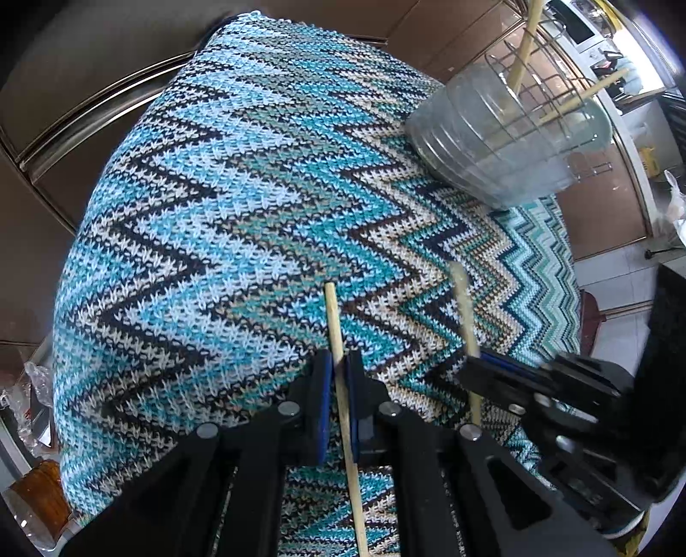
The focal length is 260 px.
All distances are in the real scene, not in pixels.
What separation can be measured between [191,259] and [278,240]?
0.137 ft

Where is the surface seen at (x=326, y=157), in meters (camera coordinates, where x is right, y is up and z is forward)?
(-0.007, 0.077, 0.142)

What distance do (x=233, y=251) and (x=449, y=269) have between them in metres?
0.132

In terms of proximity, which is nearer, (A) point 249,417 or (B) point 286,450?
(B) point 286,450

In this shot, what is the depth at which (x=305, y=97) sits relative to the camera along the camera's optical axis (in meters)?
0.145

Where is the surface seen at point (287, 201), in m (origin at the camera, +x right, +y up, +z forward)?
(-0.026, 0.044, 0.127)

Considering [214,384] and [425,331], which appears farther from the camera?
[425,331]

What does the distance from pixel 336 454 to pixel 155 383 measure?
0.090m

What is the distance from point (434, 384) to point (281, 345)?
9.4 centimetres

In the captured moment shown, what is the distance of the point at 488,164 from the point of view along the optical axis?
0.153 m

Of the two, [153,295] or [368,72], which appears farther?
[368,72]

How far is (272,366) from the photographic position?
0.358 feet

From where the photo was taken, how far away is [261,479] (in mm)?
50

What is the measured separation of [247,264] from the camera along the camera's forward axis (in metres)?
0.113

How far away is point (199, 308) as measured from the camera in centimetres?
10.0

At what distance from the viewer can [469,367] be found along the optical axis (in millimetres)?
124

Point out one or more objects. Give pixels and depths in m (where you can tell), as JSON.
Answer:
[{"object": "brown tabletop", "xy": [64, 107]}, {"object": "blue zigzag knitted mat", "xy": [215, 214], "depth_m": 0.110}, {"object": "wooden chopstick", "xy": [332, 309], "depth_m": 0.124}, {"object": "clear ribbed plastic container", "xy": [506, 142]}]

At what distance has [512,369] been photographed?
0.367ft
